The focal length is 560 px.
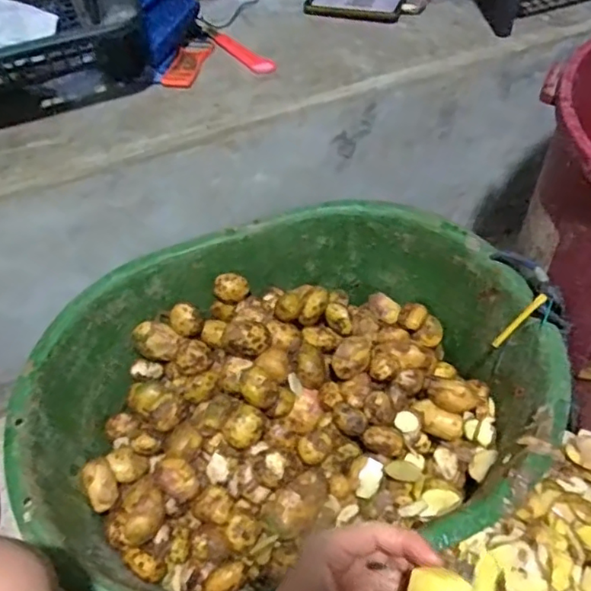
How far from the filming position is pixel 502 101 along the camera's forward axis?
0.94 m

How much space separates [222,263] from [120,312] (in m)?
0.18

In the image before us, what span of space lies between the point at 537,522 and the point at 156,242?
68.7 cm

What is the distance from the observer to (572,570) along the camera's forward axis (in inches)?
27.65

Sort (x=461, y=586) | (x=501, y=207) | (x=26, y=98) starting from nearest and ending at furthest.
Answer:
(x=461, y=586) → (x=26, y=98) → (x=501, y=207)

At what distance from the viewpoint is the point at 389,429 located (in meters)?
0.81

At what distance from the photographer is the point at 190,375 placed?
86.4 centimetres

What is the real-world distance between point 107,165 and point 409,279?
506 mm

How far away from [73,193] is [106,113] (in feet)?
0.47

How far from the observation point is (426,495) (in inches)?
29.16

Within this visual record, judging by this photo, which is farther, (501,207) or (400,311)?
(501,207)

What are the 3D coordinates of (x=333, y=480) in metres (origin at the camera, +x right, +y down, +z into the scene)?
(0.053, 0.257, 0.783)

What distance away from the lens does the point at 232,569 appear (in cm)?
71.1

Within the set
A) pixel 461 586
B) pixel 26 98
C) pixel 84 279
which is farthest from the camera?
pixel 84 279

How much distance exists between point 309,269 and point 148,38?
17.24 inches

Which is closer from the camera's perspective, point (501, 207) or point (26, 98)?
point (26, 98)

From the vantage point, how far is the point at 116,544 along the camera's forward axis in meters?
0.76

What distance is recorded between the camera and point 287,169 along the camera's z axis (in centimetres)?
88.0

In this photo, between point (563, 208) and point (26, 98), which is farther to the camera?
point (26, 98)

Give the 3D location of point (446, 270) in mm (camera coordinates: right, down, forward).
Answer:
(243, -40, 904)

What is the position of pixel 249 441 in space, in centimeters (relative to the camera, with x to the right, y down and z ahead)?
(-6.6, 20.8, 80.2)

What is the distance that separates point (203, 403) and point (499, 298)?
464mm

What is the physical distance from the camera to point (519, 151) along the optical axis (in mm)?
1057
